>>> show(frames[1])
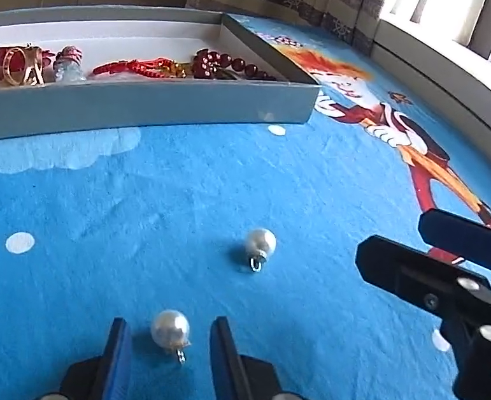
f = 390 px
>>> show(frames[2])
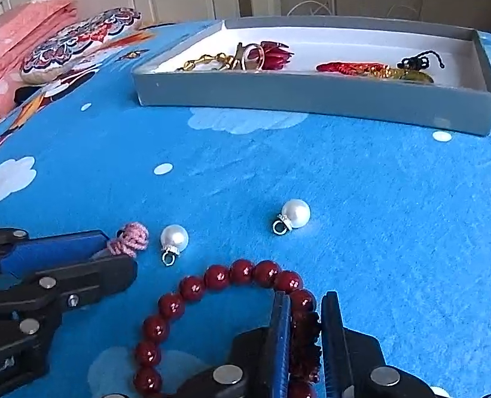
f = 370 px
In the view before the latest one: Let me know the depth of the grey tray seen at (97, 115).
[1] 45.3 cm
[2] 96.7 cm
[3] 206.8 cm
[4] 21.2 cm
4
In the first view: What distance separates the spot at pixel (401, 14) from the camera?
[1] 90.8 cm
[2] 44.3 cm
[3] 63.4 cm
3
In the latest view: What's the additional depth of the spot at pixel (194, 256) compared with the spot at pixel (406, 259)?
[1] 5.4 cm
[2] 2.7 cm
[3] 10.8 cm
2
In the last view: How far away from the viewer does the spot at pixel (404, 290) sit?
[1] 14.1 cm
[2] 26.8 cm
1
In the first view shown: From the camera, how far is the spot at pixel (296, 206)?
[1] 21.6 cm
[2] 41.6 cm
1
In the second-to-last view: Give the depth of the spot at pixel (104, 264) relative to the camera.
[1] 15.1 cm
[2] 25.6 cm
1
